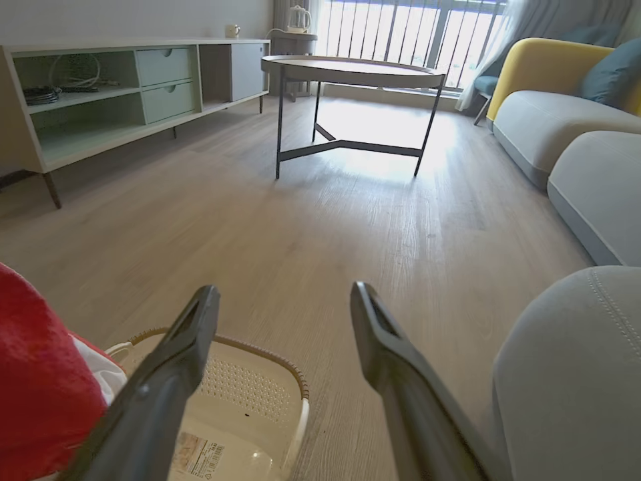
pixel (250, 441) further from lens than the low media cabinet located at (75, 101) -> no
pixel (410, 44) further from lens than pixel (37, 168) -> yes
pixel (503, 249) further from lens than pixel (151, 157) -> no
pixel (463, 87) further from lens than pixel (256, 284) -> yes
